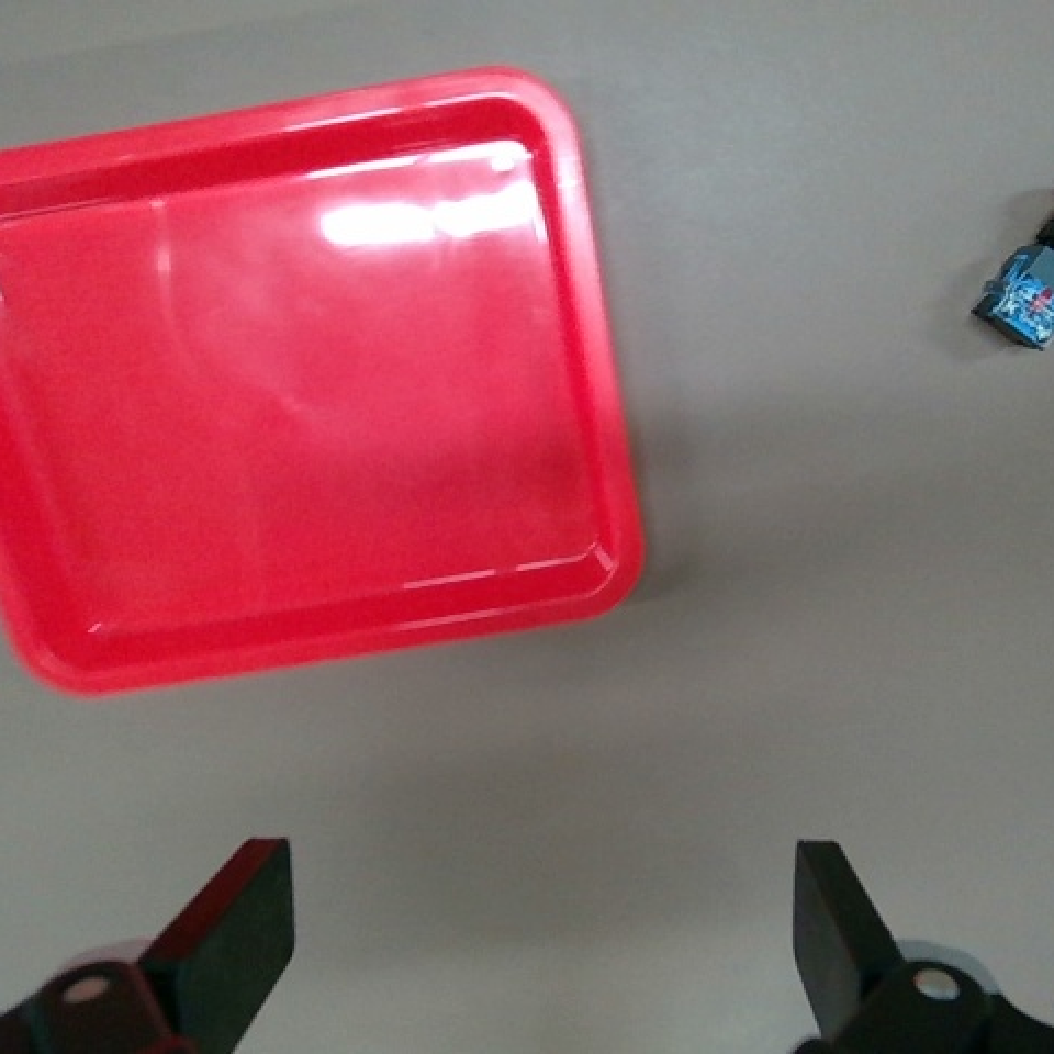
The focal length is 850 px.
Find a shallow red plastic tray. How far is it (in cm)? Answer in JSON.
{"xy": [264, 383], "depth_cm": 43.0}
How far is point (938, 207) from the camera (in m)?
0.421
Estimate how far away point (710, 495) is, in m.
0.455
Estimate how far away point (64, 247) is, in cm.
41.1
